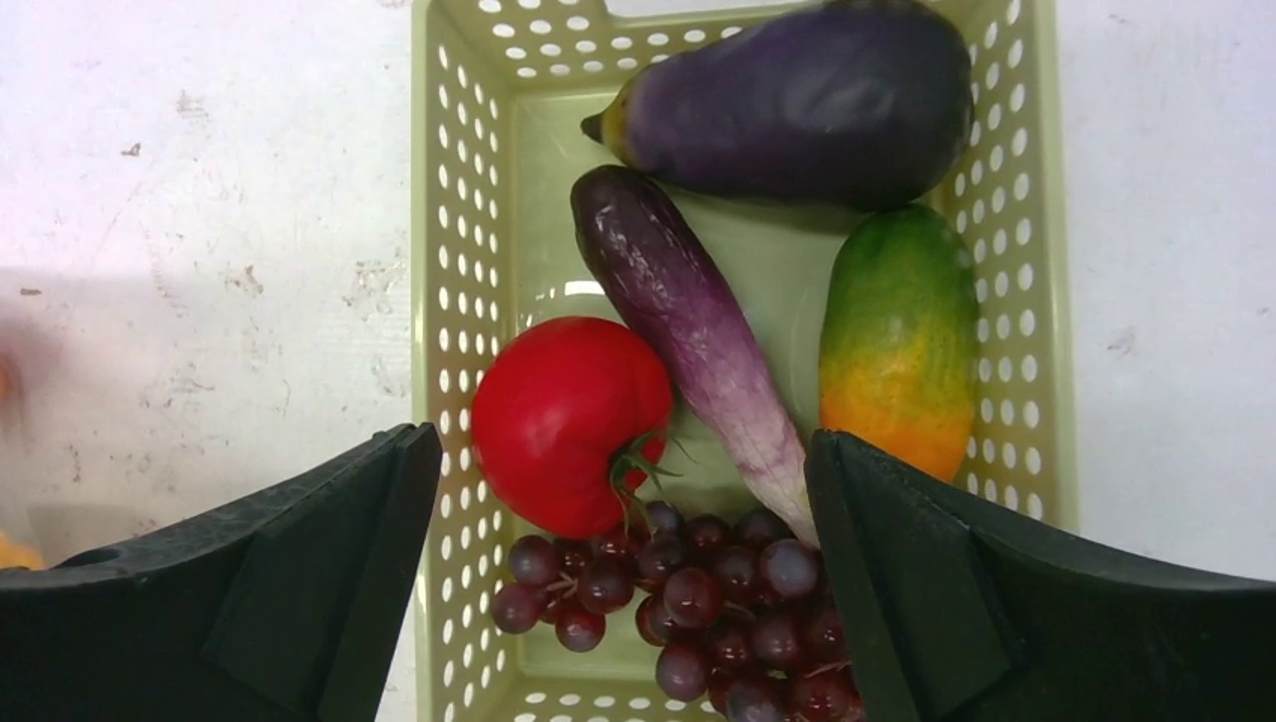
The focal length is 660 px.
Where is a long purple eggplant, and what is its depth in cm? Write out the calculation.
Pixel: (649, 262)
Edge pixels: (673, 378), (748, 326)
Apparent size = sqrt((748 - 673)^2 + (378 - 326)^2) = 91 px
Actual size: about 3.5 cm
Depth = focal length * actual size / apparent size = 660 * 3.5 / 91 = 25.4 cm
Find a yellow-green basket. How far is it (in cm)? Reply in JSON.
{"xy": [524, 63], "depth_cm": 27.3}
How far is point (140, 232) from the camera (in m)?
0.331
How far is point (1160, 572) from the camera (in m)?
0.068
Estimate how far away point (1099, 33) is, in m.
0.276
